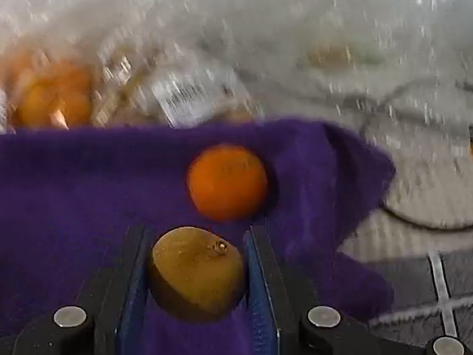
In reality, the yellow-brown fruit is 2.4 centimetres wide.
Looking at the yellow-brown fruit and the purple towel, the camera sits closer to the yellow-brown fruit.
